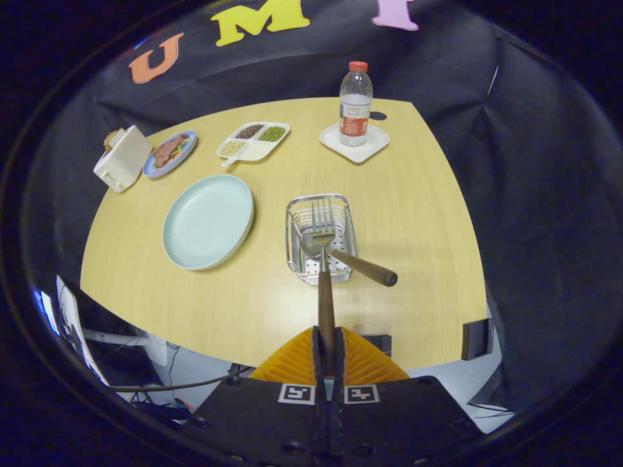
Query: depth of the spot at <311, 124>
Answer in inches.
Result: Approximately 19 in
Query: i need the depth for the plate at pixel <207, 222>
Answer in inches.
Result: Approximately 15 in
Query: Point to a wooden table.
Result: <409, 214>
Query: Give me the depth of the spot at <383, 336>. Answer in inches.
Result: Approximately 9 in
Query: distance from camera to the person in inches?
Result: I don't see any person in this image.
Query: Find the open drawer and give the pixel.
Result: The camera can't see the open drawer from here.
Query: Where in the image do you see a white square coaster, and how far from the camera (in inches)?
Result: <376, 144>, 16 in
